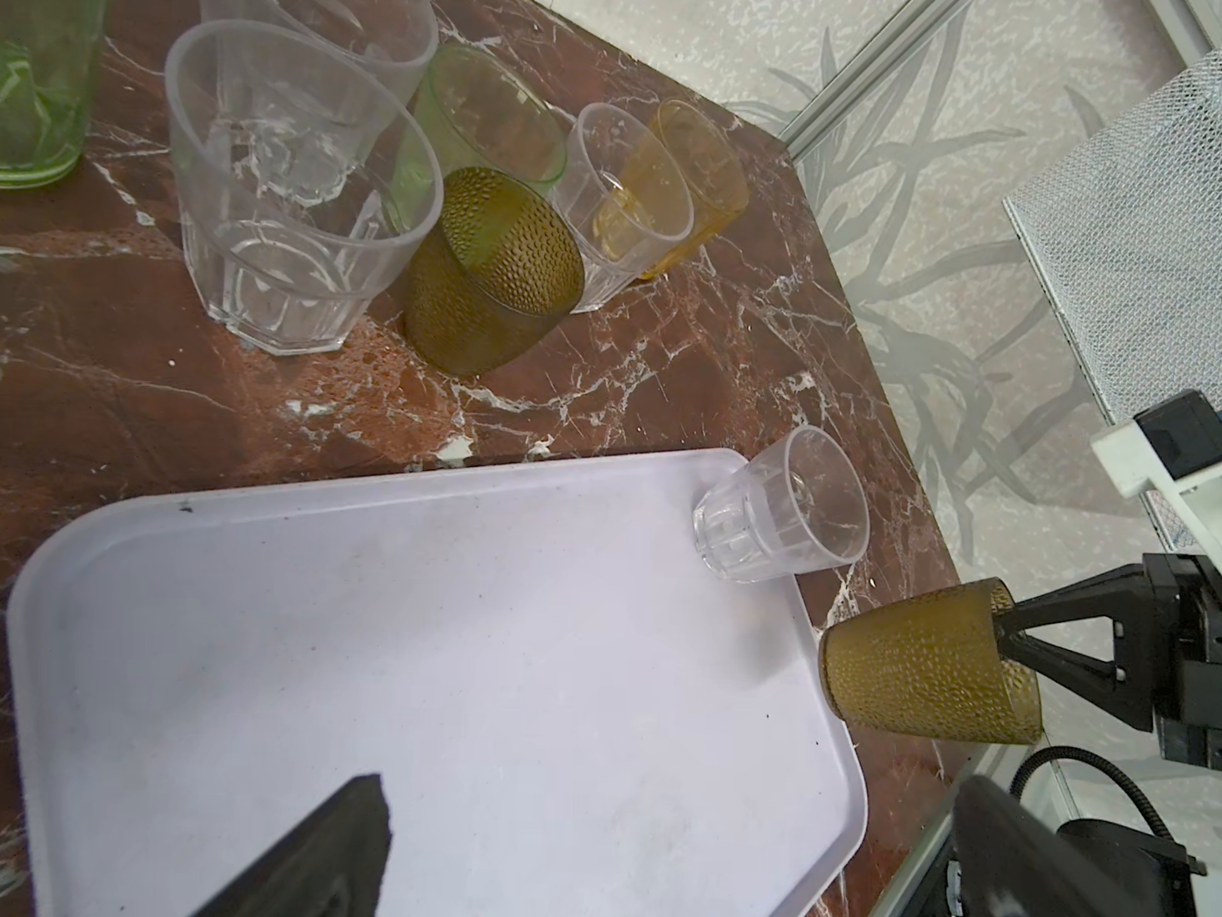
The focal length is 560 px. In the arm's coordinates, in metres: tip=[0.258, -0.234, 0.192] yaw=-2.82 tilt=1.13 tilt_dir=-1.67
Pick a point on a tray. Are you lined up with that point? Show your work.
Tray: at (397, 686)
Where the gripper would land if lowered straight down: (357, 823)
Gap right in the image ≈ 0.003 m
Gap up in the image ≈ 0.046 m
Image right, in the arm's axes = (cos(yaw), sin(yaw)) = (cos(-2.82), sin(-2.82)) = (-0.949, -0.316)
Image up, in the arm's axes = (-sin(yaw), cos(yaw)) = (0.316, -0.949)
Move = gap right × image right + gap up × image up = 0.003 × (-0.949, -0.316) + 0.046 × (0.316, -0.949) = (0.012, -0.045) m
Goal = tip + move = (0.258, -0.234) + (0.012, -0.045) = (0.270, -0.279) m
Distance to move = √(0.012² + (-0.045)²) = 0.047 m
Lined up (within 0.02 m)? 0.047 ≥ 0.02, so no
